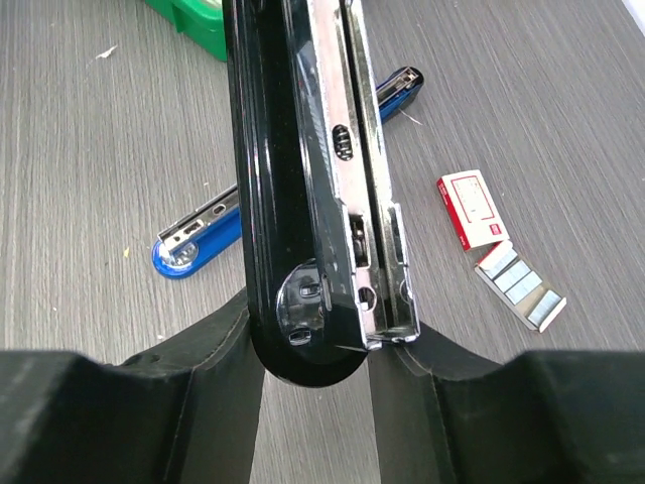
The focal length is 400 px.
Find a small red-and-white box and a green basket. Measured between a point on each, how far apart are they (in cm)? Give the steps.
Small red-and-white box: pixel (465, 192), depth ≈ 34.2 cm
Green basket: pixel (198, 19), depth ≈ 32.0 cm
Difference in the image plane ≈ 26.5 cm
Depth difference = 34.2 − 32.0 = 2.2 cm
Total distance = √(difference in the image plane² + depth difference²) = √(26.5² + 2.2²) = 26.6 cm
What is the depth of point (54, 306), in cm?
28.0
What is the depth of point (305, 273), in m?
0.114
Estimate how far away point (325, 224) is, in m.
0.100
